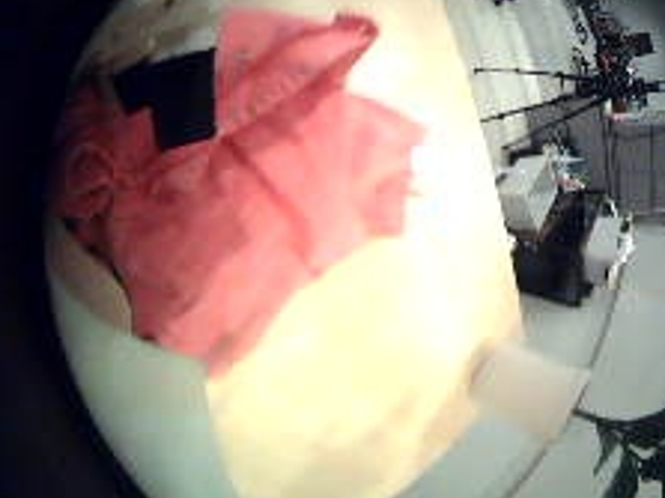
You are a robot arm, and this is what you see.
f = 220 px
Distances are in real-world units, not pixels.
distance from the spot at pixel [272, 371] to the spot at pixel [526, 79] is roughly 261.0 centimeters
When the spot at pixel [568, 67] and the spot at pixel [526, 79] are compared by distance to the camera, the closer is the spot at pixel [526, 79].
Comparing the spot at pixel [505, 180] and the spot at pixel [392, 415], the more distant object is the spot at pixel [505, 180].
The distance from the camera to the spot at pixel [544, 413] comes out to 22.0 centimeters.
